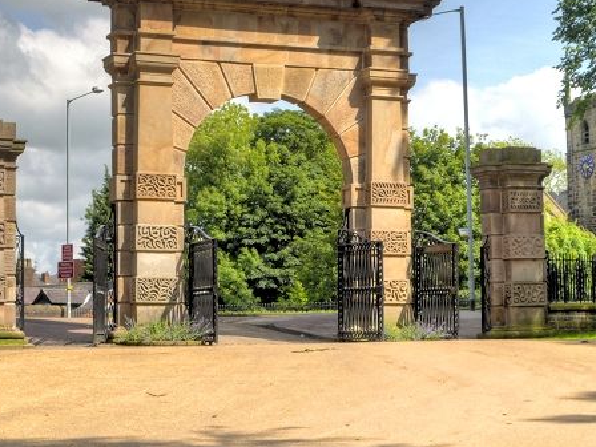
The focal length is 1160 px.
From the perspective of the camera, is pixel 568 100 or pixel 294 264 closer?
pixel 568 100

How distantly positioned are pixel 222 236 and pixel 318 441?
4251 centimetres

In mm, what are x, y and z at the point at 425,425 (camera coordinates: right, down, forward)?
(1052, 1670, 9696)

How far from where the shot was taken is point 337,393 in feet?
39.2

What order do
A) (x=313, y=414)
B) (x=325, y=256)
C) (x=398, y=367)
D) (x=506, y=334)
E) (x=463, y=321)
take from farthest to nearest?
(x=325, y=256) > (x=463, y=321) > (x=506, y=334) > (x=398, y=367) > (x=313, y=414)

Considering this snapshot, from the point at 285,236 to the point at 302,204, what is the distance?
169 centimetres

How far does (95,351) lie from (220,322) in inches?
591

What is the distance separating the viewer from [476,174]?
22.4 meters

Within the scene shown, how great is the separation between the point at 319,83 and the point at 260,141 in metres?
32.8

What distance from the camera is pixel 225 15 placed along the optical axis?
21.6 metres

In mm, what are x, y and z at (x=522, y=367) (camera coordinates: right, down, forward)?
(2737, 1762, 14317)

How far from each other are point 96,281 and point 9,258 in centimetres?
170

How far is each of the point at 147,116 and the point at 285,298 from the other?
31.5 metres

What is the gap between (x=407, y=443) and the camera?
8.72 meters

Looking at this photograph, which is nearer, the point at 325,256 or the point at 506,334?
the point at 506,334

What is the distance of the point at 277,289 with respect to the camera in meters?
51.2

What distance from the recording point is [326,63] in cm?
2231

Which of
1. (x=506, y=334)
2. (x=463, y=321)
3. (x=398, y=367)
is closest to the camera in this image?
(x=398, y=367)

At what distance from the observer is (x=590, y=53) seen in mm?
31810

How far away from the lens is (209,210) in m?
51.8

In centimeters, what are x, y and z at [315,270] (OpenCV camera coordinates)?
(76, 202, 4962)

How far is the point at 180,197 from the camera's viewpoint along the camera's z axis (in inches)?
820

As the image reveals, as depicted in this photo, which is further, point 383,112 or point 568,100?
point 568,100
